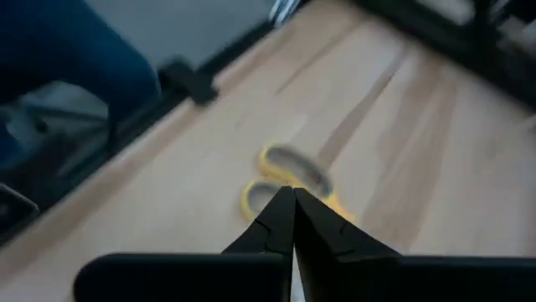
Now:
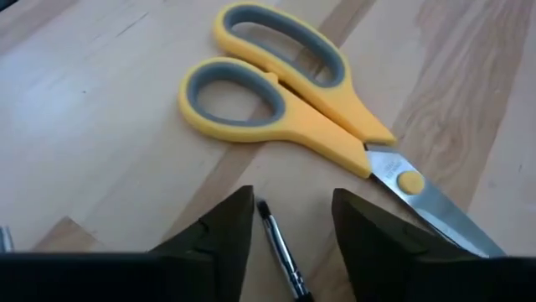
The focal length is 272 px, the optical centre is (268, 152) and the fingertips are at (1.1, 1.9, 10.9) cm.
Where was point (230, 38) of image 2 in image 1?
[268, 165]
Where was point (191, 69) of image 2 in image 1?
[247, 185]
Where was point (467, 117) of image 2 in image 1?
[404, 213]
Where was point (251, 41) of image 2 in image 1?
[279, 166]
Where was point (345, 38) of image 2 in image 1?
[332, 163]
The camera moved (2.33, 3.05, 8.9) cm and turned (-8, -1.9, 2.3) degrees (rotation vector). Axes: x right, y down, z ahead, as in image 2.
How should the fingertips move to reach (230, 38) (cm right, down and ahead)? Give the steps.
Same point in image 1: (268, 165)
Lens distortion: small
With the camera's turn undone = (268, 165) rotated by (8, 1.9, -2.3) degrees = (277, 127)
Shift in y = 127 - 38 = 89 px
Pixels from centre = 127 - 152 = -25 px
Depth = (focal length * move down - pixels from centre * move ahead) / shift = (272 * 3.05 - (-25) * 8.9) / 89 = (829.6 - (-222.5)) / 89 = 1052.1 / 89 = 11.8 cm
Right of the camera = (x - centre x) * depth / focal length = (230 - 268) * 11.8 / 272 = -1.6 cm
Down from the camera = (y - centre y) * depth / focal length = (38 - 152) * 11.8 / 272 = -4.9 cm
Offset = (right, down, depth) - fingertips = (-1.6, -4.9, 11.8) - (1.1, 1.9, 10.9) = (-2.7, -6.8, 0.9) cm
Would the fingertips close on that exact spot? no
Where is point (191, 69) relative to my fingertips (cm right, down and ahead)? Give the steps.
Same point in image 1: (247, 185)
Lens distortion: small
With the camera's turn undone = (247, 185) rotated by (8, 1.9, -2.3) degrees = (257, 147)
Shift in y = 147 - 69 = 78 px
Pixels from centre = 147 - 152 = -5 px
Depth = (focal length * move down - pixels from centre * move ahead) / shift = (272 * 3.05 - (-5) * 8.9) / 78 = (829.6 - (-44.5)) / 78 = 874.1 / 78 = 11.2 cm
Right of the camera = (x - centre x) * depth / focal length = (191 - 268) * 11.2 / 272 = -3.2 cm
Down from the camera = (y - centre y) * depth / focal length = (69 - 152) * 11.2 / 272 = -3.4 cm
Offset = (right, down, depth) - fingertips = (-3.2, -3.4, 11.2) - (1.1, 1.9, 10.9) = (-4.3, -5.3, 0.3) cm
Would the fingertips close on that exact spot? no
